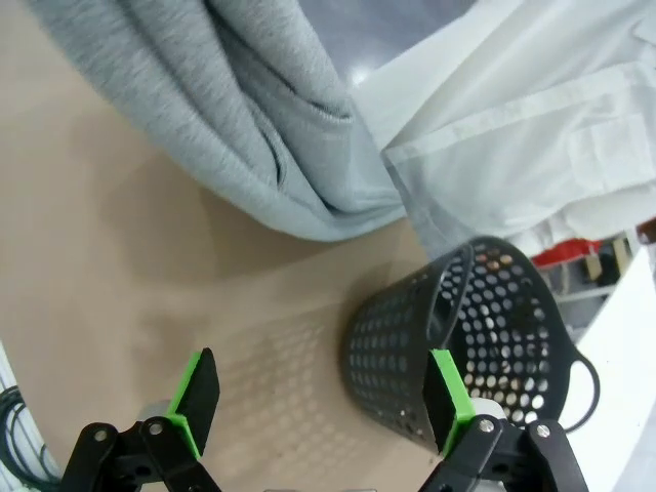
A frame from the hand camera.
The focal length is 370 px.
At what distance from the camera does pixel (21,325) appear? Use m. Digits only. 0.317
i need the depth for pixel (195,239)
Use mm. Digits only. 429
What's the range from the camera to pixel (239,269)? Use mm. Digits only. 445
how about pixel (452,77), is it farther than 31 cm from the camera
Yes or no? yes
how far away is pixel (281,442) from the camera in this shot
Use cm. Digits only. 41.9
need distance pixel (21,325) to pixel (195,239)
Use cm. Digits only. 24.5
